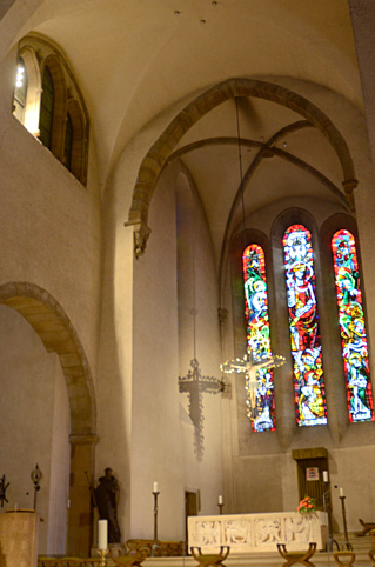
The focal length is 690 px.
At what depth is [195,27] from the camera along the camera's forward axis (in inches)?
528

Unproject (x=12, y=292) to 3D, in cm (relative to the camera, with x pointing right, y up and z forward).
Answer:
(-272, -14, 1076)

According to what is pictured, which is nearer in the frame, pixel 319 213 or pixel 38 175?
pixel 38 175

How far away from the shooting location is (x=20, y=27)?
10.9 m

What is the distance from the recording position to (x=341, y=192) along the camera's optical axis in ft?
57.5

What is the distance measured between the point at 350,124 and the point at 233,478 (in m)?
9.49

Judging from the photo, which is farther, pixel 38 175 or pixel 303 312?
pixel 303 312

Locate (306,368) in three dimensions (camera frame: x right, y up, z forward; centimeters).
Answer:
(310, -223, 1818)

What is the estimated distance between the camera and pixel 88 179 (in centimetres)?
1411

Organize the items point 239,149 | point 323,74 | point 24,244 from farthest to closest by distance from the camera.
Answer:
point 239,149 > point 323,74 > point 24,244

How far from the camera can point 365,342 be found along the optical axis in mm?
17693

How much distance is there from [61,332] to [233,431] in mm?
7407

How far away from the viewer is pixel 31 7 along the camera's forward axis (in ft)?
35.4

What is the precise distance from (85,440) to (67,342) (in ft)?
6.09

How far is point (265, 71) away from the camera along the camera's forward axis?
1461 cm

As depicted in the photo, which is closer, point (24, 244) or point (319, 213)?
point (24, 244)

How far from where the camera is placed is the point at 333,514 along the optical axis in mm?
16048

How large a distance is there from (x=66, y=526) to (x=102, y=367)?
2987mm

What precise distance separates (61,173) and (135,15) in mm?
3244

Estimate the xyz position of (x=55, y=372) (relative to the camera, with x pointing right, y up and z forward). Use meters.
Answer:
(-2.50, -1.69, 13.20)

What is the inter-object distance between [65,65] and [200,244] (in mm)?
6668

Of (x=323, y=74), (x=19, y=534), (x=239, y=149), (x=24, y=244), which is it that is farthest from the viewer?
(x=239, y=149)

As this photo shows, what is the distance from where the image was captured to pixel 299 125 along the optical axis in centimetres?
1608
